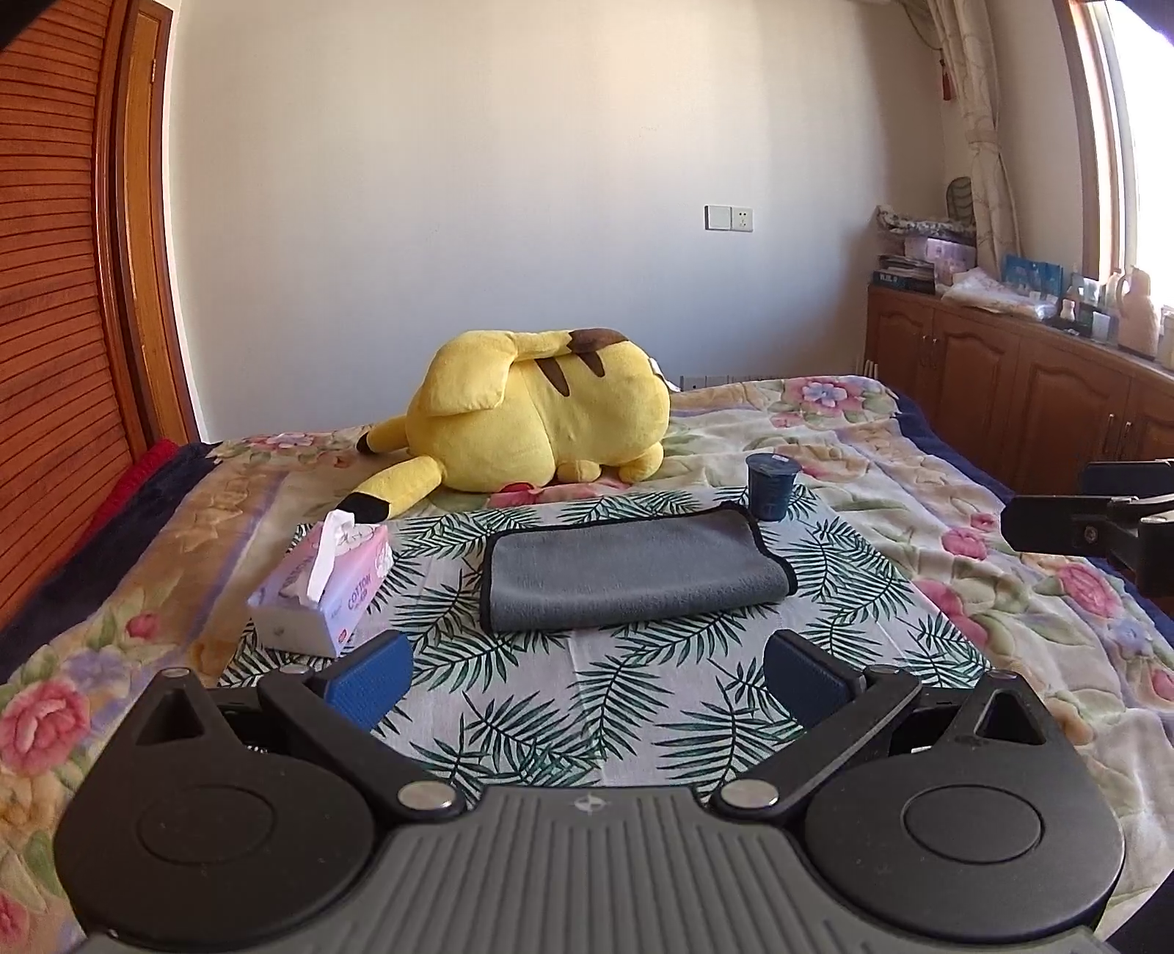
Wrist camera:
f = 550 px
Horizontal move in the image needed to bring the pink tissue box at [332, 594] to the leaf-print cloth at [588, 698]: right.
In the photo, the grey towel at [635, 569] appears, relative to the pink tissue box at [332, 594], more to the right.
To place the pink tissue box at [332, 594] at the dark blue cup, the robot would have to move it horizontally to the right in the image.
